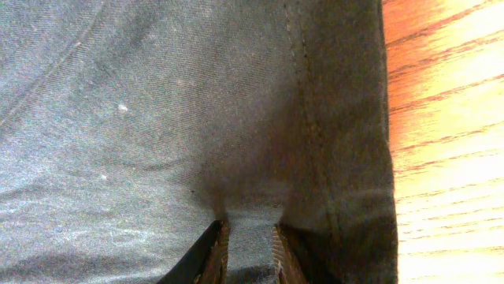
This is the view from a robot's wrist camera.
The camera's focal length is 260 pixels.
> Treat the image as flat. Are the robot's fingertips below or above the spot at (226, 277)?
above
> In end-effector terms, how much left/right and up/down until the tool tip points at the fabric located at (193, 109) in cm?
1.8 centimeters left and 4.7 centimeters up
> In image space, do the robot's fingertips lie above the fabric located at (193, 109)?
no
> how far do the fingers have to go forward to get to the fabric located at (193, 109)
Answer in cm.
0.6 centimeters
